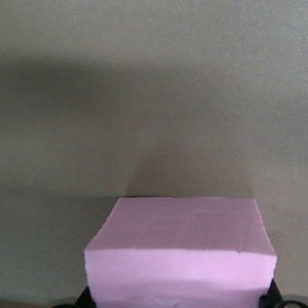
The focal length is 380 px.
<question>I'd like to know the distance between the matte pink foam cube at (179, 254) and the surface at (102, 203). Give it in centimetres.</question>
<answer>7.2</answer>
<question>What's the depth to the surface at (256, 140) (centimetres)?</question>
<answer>16.4</answer>
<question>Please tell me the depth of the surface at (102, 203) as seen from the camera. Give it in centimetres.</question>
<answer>18.4</answer>
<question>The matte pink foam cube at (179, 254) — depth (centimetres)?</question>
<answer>12.0</answer>
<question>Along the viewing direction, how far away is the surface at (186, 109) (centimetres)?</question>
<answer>16.6</answer>
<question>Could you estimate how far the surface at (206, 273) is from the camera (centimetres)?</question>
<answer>12.0</answer>
